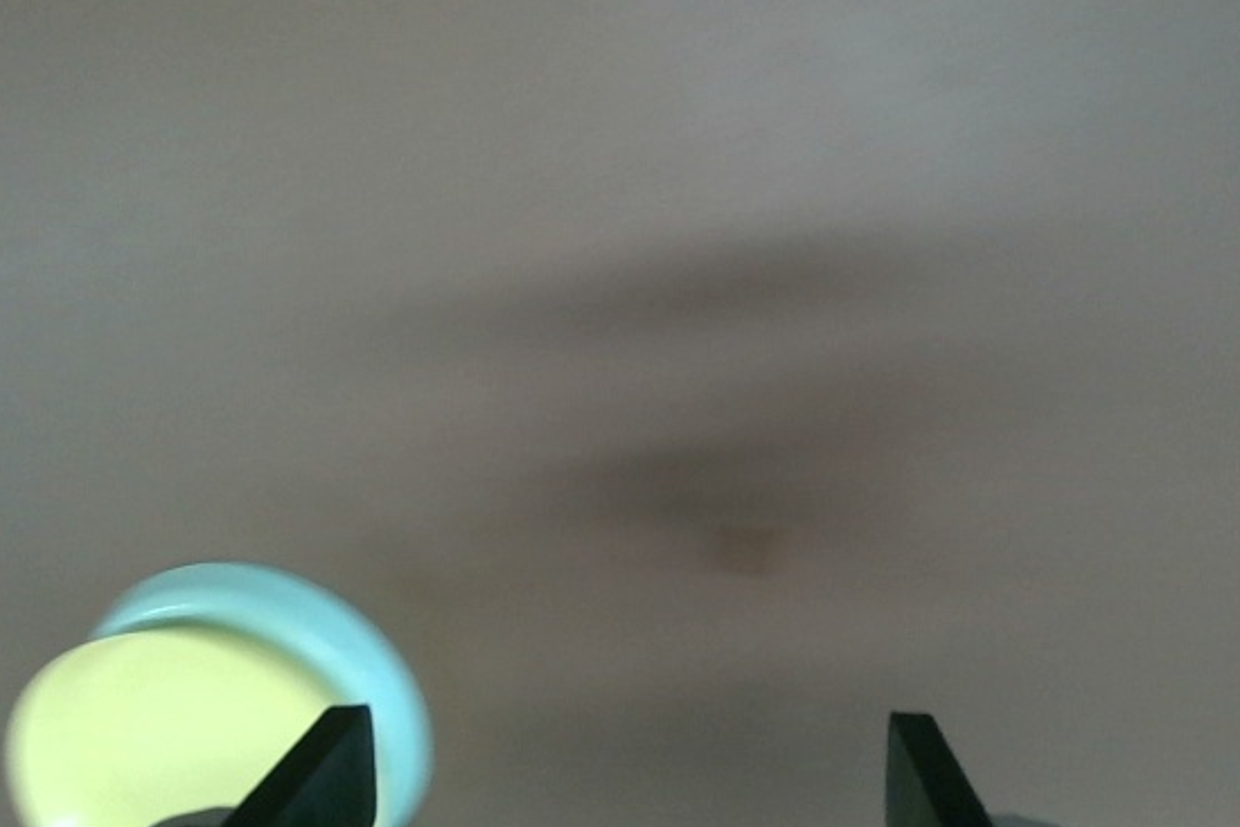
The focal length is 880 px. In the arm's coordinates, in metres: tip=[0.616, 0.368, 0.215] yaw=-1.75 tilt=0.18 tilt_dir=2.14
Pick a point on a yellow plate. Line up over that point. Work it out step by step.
Yellow plate: at (136, 747)
Where the gripper would land: (734, 426)
Offset right in the image ≈ -0.277 m
Offset up in the image ≈ -0.149 m
Image right, in the arm's axes = (cos(yaw), sin(yaw)) = (cos(-1.75), sin(-1.75)) = (-0.178, -0.984)
Image up, in the arm's axes = (-sin(yaw), cos(yaw)) = (0.984, -0.178)
Move = offset right × image right + offset up × image up = -0.277 × (-0.178, -0.984) + (-0.149) × (0.984, -0.178) = (-0.097, 0.299) m
Goal = tip + move = (0.616, 0.368) + (-0.097, 0.299) = (0.519, 0.667) m
Length of the move = √((-0.097)² + 0.299²) = 0.314 m
Lined up before the move (within 0.02 m)? 0.314 ≥ 0.02, so no
